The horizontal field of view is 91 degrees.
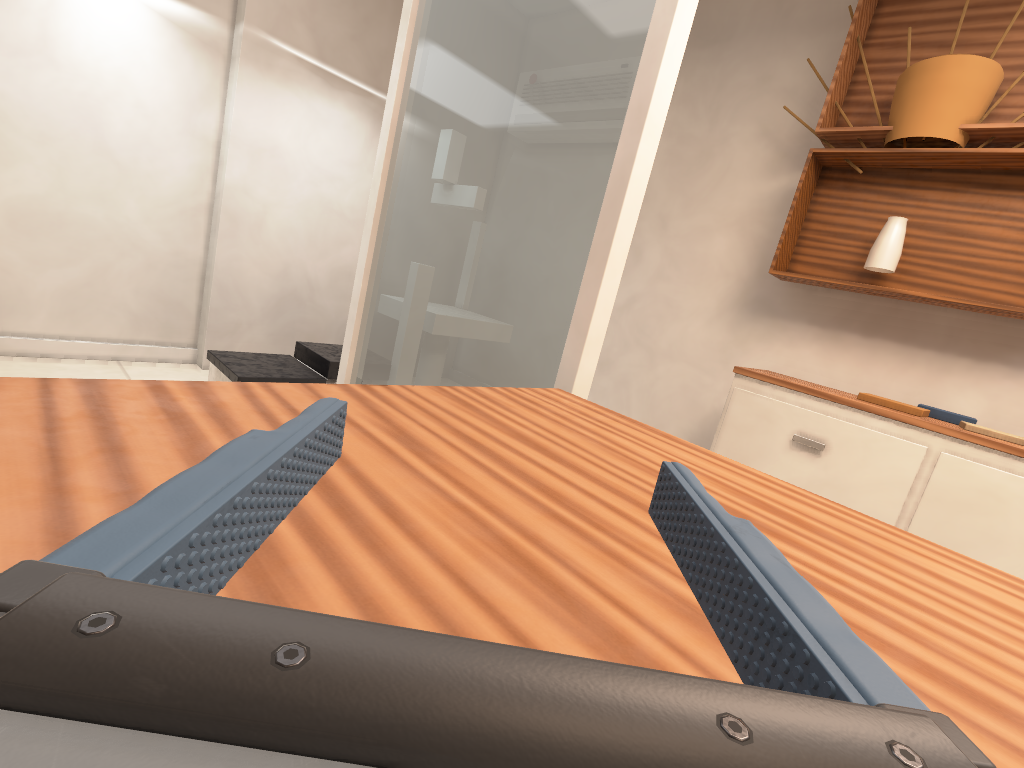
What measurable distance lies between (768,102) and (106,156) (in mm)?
3565

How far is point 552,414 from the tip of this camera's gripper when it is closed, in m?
0.792

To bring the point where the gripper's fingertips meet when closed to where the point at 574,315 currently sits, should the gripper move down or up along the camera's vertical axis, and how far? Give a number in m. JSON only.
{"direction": "up", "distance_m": 0.228}

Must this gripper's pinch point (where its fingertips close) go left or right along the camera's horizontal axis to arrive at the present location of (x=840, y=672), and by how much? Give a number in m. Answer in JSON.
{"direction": "right", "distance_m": 0.069}

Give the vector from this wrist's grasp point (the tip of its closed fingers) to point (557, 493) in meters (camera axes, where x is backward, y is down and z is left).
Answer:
(-0.402, 0.102, -0.059)

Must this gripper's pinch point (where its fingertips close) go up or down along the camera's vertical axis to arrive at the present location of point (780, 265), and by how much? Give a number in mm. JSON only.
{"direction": "up", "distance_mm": 633}

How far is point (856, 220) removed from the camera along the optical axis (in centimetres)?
244.1

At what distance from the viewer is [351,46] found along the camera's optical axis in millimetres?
3155

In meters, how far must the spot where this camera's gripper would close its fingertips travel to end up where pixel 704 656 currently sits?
0.281

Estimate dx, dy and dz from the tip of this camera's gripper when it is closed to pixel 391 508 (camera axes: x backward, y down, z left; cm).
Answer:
(-26.9, 8.7, 11.0)

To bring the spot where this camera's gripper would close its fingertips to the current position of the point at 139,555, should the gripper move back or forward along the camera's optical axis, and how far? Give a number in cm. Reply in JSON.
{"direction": "back", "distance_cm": 11.4}

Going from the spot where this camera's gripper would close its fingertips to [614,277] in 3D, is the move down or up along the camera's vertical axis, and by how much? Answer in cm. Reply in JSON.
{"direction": "up", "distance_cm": 33.2}

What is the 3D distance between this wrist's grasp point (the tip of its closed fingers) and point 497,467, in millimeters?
445

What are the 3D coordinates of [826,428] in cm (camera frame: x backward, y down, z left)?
(-203.2, 18.0, -127.1)

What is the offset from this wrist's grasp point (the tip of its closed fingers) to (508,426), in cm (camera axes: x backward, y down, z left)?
(-63.1, 4.0, 0.2)

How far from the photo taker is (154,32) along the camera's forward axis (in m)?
2.615

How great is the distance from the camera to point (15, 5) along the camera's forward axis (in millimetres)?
2267

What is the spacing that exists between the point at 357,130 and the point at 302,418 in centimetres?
371.7

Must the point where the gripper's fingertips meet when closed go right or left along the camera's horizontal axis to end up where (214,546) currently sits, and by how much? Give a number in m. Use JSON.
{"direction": "left", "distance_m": 0.063}

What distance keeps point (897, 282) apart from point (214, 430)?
9.216 feet
